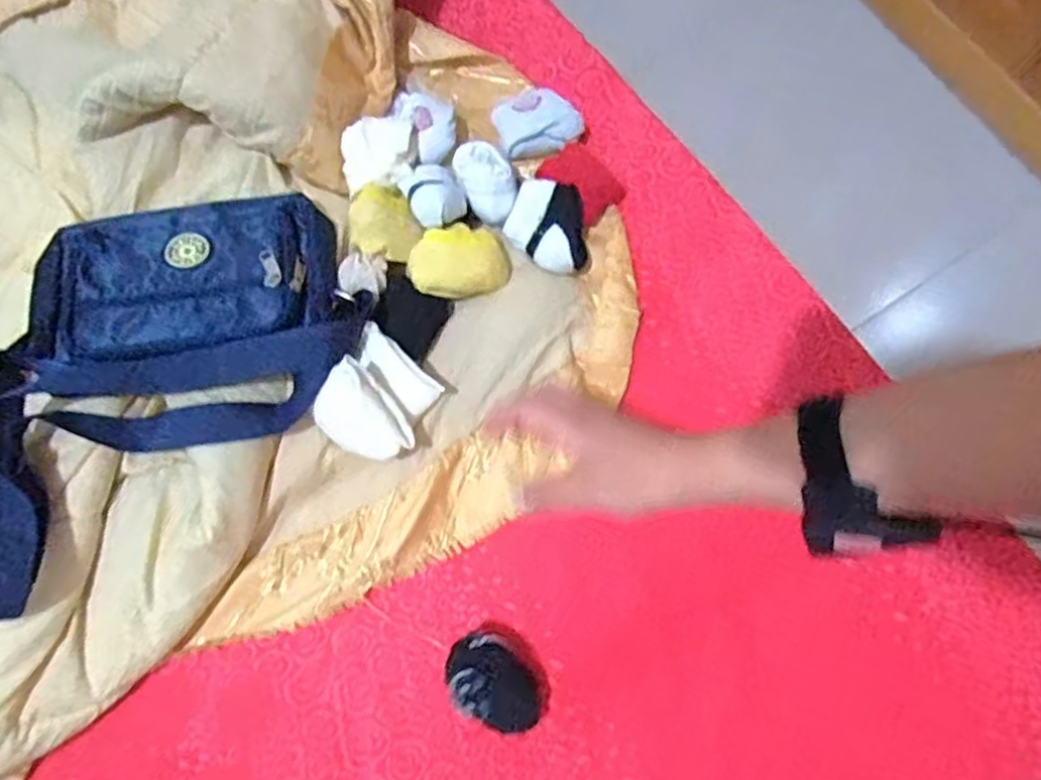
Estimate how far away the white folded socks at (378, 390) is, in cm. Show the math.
Opposite edges: (406, 352), (337, 445)
Physical size ≈ 8.9 cm
Apparent size = √((406 - 337)² + (445 - 352)²) = 116 px
Focal length ≈ 680 px
Depth = focal length × physical size / apparent size = 680 × 8.9 / 116 = 52.2 cm
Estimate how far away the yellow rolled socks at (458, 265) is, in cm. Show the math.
Opposite edges: (406, 262), (511, 262)
Physical size ≈ 8.6 cm
Apparent size = 511 - 406 = 105 px
Depth = focal length × physical size / apparent size = 680 × 8.6 / 105 = 55.7 cm
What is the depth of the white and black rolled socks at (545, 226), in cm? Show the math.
Opposite edges: (544, 179), (545, 270)
Physical size ≈ 7.9 cm
Apparent size = √((545 - 544)² + (270 - 179)²) = 91 px
Depth = focal length × physical size / apparent size = 680 × 7.9 / 91 = 59.0 cm
